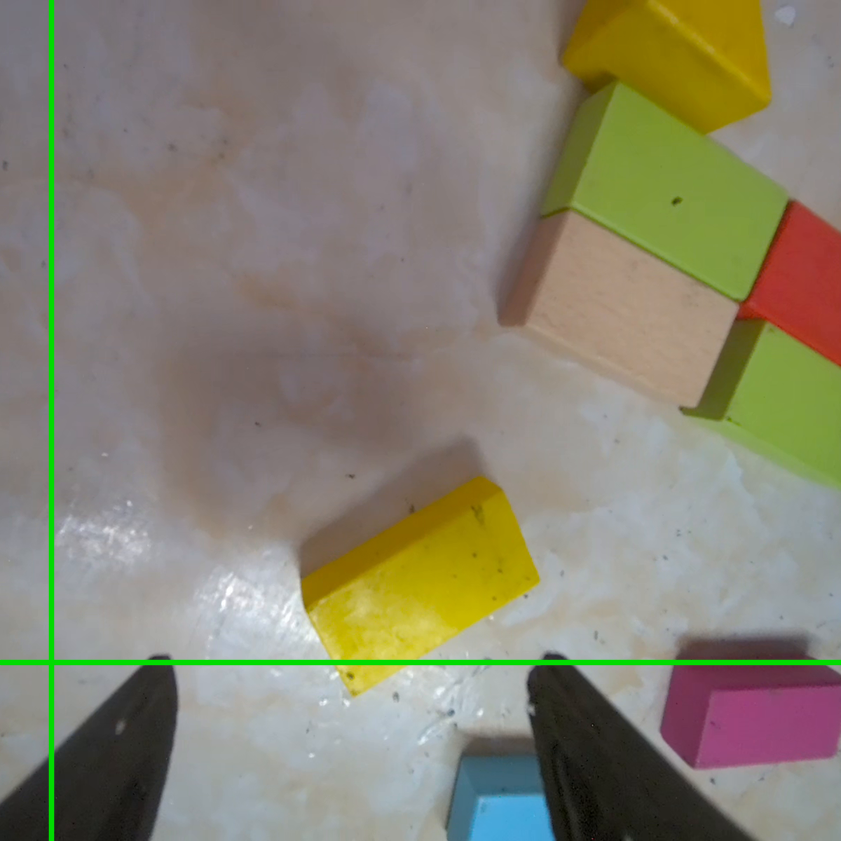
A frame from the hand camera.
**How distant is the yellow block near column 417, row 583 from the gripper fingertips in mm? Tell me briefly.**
The yellow block near column 417, row 583 lies roughly 36 millimeters from the fingertips.

